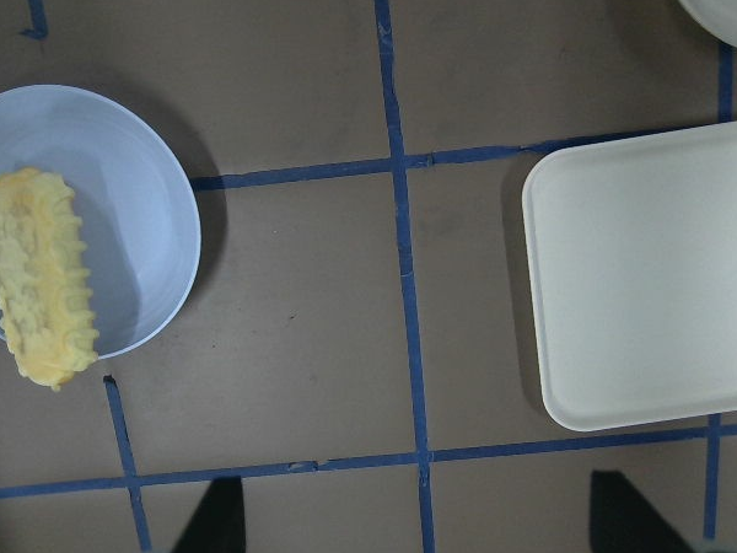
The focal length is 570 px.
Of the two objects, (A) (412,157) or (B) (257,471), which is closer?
(A) (412,157)

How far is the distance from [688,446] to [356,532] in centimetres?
28.1

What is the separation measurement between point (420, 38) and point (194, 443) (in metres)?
0.36

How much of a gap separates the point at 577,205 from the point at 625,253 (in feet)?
0.17

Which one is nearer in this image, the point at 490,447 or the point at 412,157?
the point at 412,157

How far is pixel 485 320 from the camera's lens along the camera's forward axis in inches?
17.40

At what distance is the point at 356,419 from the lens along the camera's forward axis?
462 mm

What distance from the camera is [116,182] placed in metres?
0.43

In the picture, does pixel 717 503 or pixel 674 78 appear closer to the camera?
pixel 674 78

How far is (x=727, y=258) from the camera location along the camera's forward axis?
422mm

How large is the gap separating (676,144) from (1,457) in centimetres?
58.7

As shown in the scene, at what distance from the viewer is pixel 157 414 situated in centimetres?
46.6

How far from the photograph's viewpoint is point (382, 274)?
0.44m

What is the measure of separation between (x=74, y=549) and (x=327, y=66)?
45.6 cm

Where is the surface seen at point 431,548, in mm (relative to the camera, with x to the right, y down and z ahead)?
(54, 232, 485)

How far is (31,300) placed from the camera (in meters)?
0.40

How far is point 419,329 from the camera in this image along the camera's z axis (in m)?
0.45

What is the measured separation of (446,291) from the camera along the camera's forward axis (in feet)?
1.44

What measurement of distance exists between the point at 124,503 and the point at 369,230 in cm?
31.1

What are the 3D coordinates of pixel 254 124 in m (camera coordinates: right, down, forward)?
(-0.083, -0.110, 0.417)

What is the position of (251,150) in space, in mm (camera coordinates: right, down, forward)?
(-86, -93, 421)
